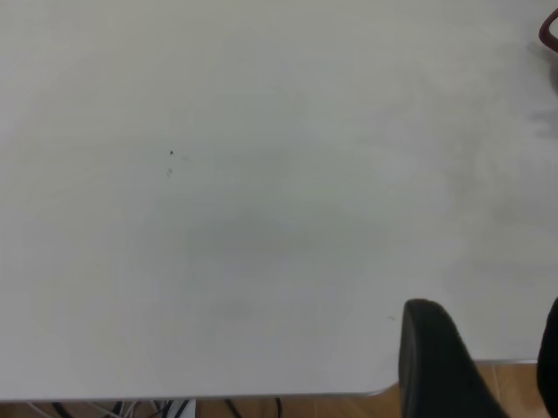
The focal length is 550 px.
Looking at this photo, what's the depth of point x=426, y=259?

That's 49.6 cm.

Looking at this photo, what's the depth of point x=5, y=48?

That's 60.7 cm.

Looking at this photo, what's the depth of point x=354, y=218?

That's 51.4 cm.

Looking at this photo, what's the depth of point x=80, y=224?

That's 51.2 cm.

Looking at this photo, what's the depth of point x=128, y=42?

That's 61.1 cm.

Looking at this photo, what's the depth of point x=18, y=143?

That's 55.2 cm.

